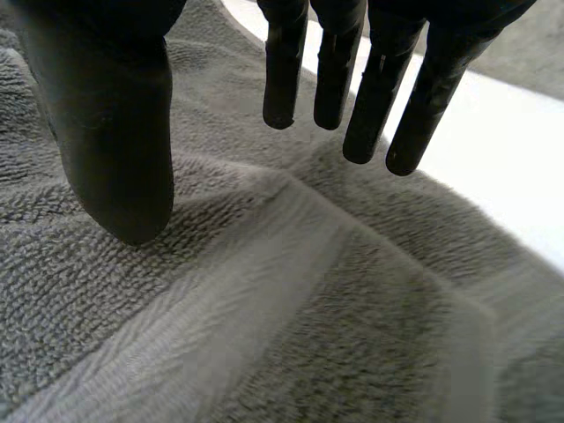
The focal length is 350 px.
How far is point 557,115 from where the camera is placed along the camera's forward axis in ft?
1.314

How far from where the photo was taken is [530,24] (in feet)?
1.384

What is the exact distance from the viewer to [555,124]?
0.385 metres

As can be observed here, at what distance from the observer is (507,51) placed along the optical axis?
0.448 metres
